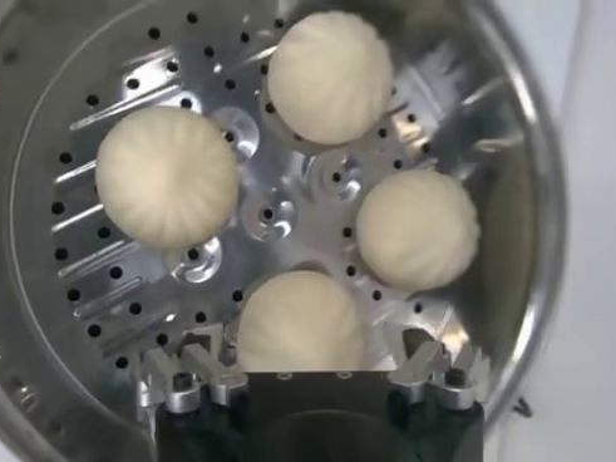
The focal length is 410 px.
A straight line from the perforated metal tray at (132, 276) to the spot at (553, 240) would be 0.232 m long.
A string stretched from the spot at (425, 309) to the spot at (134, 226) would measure 0.185 m.
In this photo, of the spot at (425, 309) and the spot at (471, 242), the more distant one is the spot at (425, 309).
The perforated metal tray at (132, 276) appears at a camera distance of 0.227 m.
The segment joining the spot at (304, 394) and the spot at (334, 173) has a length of 0.150 m.
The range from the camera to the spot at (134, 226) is 0.201 m.
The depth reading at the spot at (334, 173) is 0.264 m.
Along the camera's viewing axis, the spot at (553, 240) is 0.229 m out.
